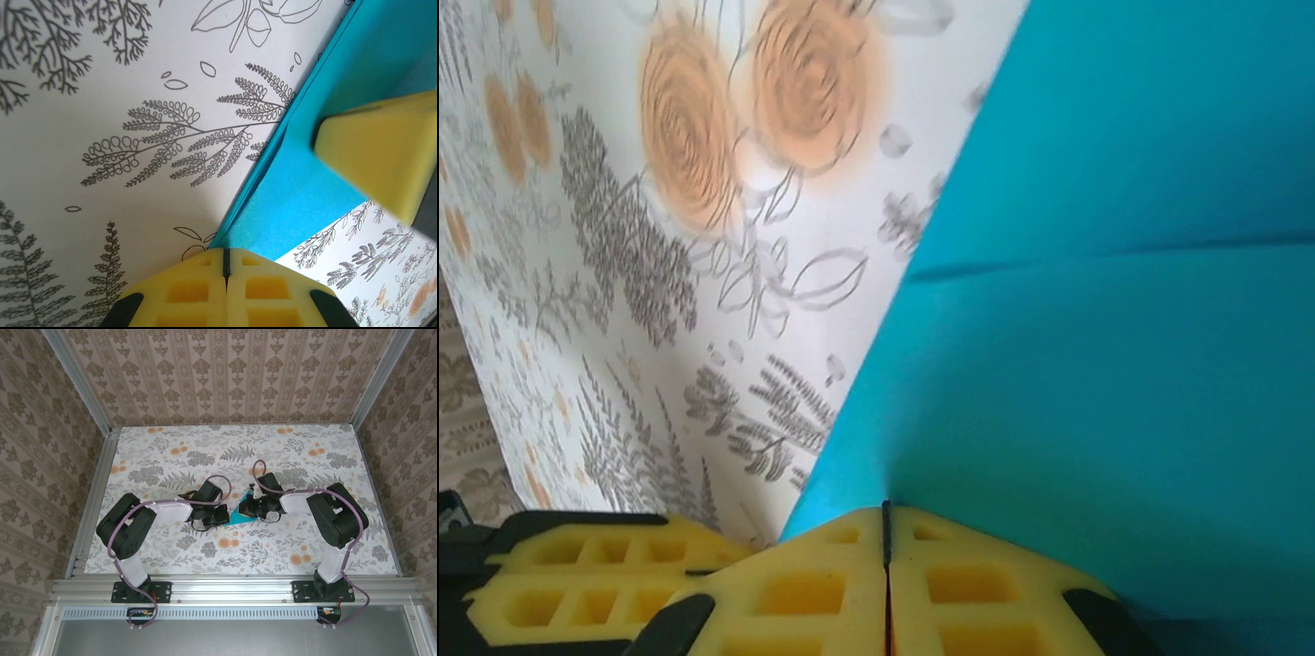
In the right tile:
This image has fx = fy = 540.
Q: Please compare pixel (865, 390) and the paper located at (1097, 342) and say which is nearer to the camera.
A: The paper located at (1097, 342), it seems.
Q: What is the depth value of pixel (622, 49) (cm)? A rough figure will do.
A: I'd say 12 cm.
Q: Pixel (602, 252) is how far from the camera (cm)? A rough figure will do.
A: Roughly 16 cm.
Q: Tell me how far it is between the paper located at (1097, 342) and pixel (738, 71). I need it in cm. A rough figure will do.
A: Around 7 cm, point to point.
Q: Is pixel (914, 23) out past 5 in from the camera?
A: No.
